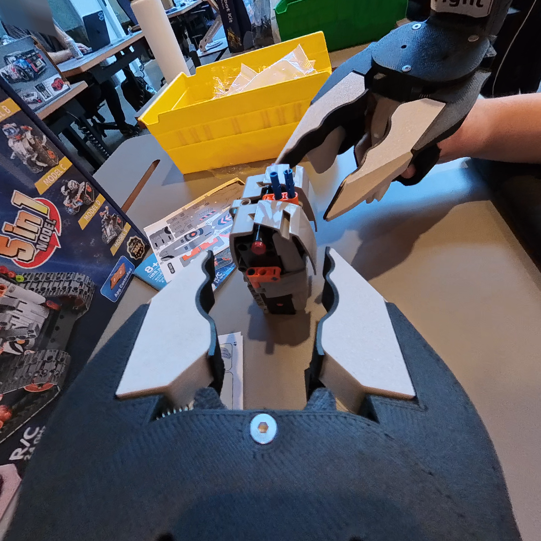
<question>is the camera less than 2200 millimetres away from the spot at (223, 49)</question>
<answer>yes</answer>
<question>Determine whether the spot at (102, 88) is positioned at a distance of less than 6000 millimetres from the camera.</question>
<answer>yes</answer>
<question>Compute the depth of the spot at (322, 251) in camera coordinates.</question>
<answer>251 millimetres</answer>
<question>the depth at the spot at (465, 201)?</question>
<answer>247 millimetres</answer>
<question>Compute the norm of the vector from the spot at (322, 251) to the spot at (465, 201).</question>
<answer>164 millimetres</answer>
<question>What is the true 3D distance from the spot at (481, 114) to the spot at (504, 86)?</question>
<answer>989 millimetres</answer>
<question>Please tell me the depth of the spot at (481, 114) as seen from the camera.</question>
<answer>196 millimetres</answer>
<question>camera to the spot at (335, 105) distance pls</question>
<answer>168 millimetres</answer>
